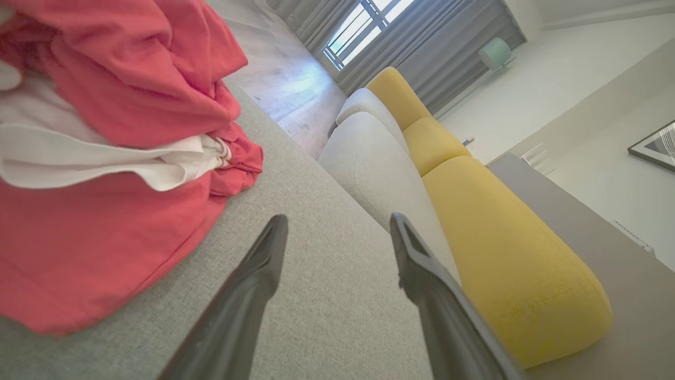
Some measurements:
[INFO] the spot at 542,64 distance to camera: 7.7 ft.
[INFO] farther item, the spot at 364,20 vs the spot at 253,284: The spot at 364,20.
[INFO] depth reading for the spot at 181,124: 0.5 ft.
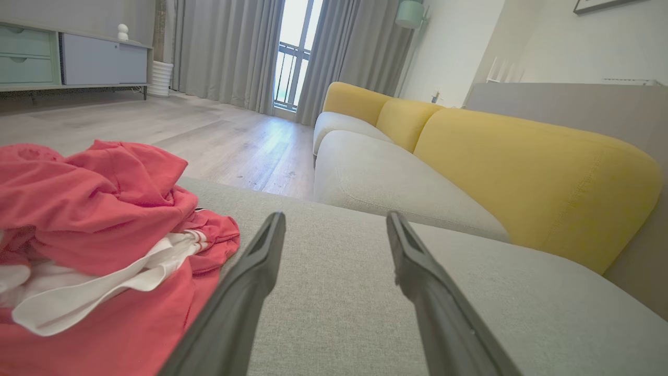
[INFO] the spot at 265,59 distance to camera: 11.0 ft.
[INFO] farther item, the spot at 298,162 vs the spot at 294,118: The spot at 294,118.
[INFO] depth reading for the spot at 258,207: 1.3 ft.
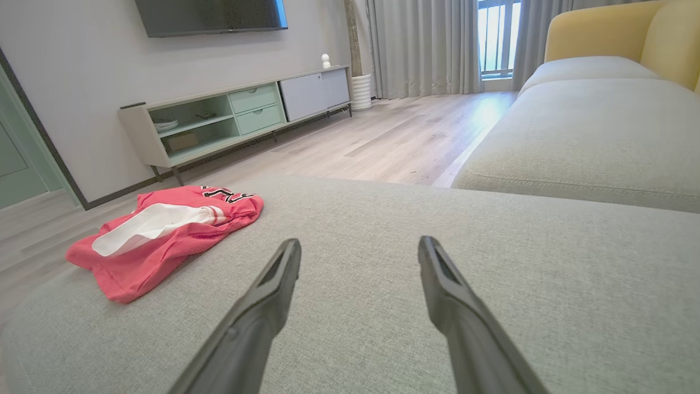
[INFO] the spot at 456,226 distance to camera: 1.0 ft.
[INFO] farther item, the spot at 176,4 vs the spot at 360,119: The spot at 360,119.
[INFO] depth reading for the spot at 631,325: 0.6 ft.
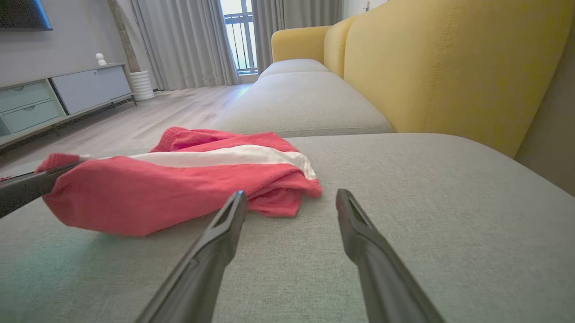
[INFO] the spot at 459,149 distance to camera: 1.2 ft.
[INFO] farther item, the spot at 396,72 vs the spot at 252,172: The spot at 396,72.
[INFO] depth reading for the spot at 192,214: 0.7 ft.
